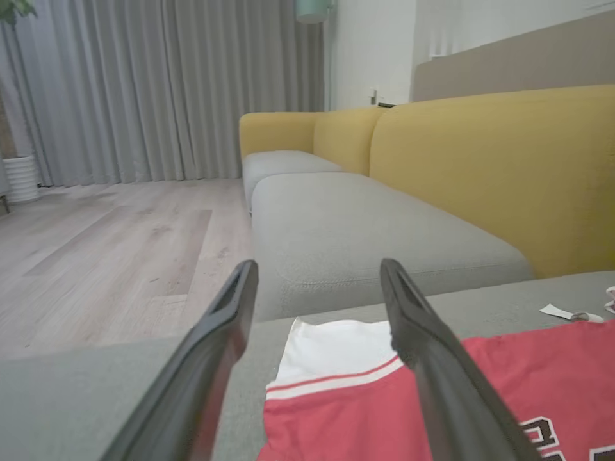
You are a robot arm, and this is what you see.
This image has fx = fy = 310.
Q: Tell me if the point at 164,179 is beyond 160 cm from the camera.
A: yes
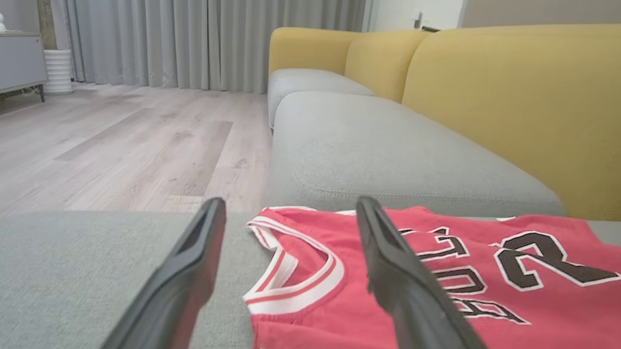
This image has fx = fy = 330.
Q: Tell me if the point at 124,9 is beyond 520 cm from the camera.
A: no
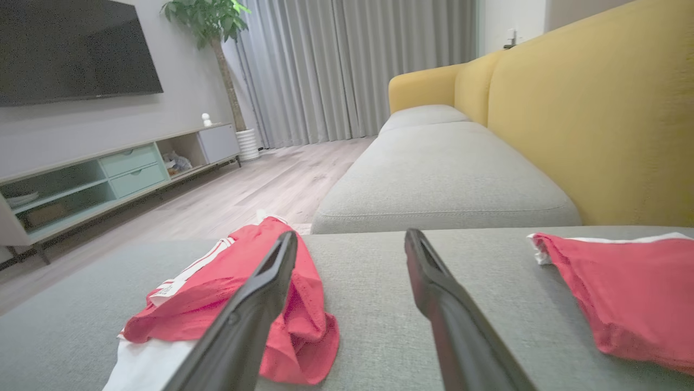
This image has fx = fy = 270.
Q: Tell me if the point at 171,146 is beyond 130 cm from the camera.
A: yes
